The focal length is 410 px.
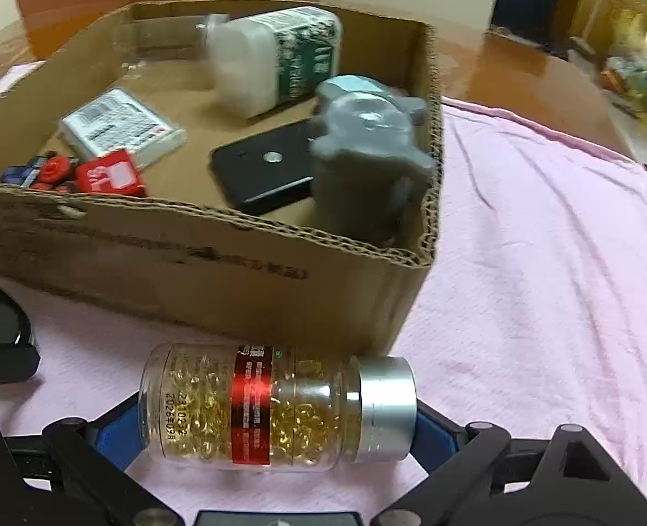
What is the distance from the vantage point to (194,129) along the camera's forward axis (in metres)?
0.251

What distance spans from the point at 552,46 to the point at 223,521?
3.840 metres

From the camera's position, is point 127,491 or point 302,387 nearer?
point 127,491

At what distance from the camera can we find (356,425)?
4.43 inches

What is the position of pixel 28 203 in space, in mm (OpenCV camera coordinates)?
(-110, -25, 126)

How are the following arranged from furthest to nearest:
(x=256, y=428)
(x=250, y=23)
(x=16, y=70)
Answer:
(x=16, y=70)
(x=250, y=23)
(x=256, y=428)

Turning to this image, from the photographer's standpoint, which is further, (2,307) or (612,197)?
(612,197)

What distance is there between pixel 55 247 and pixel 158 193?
0.076m

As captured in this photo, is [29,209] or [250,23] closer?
[29,209]

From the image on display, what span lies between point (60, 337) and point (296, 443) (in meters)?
0.134

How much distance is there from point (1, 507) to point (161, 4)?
35.9 centimetres

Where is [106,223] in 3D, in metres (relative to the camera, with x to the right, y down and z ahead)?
(-0.073, -0.015, 0.126)

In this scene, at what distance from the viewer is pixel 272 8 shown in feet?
0.913

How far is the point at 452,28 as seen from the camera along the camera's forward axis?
46.8 cm

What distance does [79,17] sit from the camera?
46.4 cm

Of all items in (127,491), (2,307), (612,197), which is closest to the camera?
(127,491)

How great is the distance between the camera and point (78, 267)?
0.154m

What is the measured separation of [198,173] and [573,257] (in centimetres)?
23.3

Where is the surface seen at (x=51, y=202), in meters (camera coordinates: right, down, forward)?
(-0.096, -0.024, 0.123)

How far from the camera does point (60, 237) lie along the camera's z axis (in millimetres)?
139

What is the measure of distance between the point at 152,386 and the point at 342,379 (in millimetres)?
57

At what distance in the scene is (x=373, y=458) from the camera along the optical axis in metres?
0.116

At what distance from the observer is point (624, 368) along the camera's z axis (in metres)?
0.182
